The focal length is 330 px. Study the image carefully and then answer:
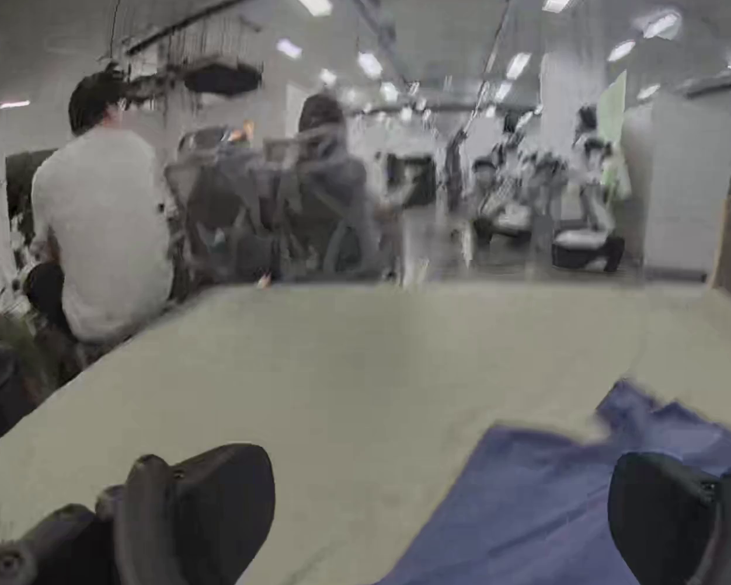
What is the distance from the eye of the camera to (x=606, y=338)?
0.61 m

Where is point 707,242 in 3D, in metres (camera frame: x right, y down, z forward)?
(3.290, -0.535, 2.021)

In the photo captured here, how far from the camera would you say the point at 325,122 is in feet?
3.79

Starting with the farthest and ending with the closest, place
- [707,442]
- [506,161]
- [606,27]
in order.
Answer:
[606,27], [506,161], [707,442]

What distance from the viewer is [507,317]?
0.78 m

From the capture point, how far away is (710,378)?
1.269ft

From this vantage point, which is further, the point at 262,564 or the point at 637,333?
the point at 637,333

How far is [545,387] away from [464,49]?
25.750 ft

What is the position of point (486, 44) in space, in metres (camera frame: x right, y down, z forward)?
(2.302, -5.470, 5.592)

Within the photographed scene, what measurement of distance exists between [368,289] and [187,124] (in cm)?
747.3

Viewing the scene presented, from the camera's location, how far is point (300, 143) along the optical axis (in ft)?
3.70

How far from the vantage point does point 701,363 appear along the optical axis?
434 millimetres

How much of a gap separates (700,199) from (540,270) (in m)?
1.85

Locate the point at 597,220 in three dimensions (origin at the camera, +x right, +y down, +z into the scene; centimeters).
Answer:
(213.6, -70.1, 254.0)

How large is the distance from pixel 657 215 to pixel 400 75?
6.37 metres

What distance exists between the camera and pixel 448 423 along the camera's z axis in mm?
456

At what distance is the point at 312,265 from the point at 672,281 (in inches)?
119.95

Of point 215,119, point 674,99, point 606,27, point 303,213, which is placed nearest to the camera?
point 303,213

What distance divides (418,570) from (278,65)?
815.3 centimetres

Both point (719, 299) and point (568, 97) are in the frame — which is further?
point (568, 97)

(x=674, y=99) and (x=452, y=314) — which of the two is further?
(x=674, y=99)

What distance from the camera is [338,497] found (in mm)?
354

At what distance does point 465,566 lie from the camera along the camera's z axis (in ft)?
0.79
